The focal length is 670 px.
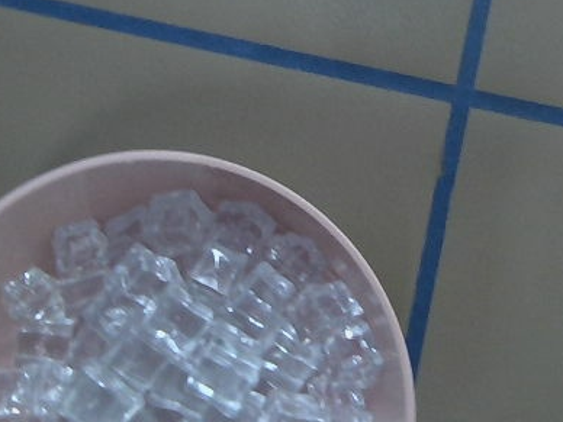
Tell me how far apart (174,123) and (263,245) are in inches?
3.73

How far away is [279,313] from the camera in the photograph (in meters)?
0.309

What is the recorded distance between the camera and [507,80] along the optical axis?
351 millimetres

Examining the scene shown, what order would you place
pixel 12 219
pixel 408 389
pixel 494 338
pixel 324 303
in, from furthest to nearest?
pixel 494 338 > pixel 324 303 > pixel 12 219 > pixel 408 389

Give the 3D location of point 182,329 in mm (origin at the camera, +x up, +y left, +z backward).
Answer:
(-52, 43, -309)

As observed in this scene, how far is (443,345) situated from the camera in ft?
1.163

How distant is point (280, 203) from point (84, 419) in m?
0.129

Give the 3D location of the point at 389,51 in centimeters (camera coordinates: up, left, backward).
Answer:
(8.7, -5.8, -35.6)

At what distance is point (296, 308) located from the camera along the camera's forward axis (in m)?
0.309

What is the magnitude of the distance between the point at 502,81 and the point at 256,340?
0.188 meters

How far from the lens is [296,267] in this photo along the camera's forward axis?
31.2 centimetres

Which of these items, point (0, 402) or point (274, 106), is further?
point (274, 106)

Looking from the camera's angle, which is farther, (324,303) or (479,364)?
(479,364)

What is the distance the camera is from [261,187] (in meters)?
0.270

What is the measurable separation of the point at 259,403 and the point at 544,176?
188mm

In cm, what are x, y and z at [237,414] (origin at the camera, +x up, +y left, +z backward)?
(-9.0, 1.9, -30.9)

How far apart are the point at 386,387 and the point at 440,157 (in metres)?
0.131

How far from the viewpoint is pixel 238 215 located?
31.6 centimetres

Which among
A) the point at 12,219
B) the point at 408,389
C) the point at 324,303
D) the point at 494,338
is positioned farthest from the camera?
the point at 494,338

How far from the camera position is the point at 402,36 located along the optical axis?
35.6 cm

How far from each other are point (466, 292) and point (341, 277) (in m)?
0.087

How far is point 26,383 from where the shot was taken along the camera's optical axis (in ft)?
1.040

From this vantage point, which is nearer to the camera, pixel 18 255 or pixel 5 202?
pixel 5 202
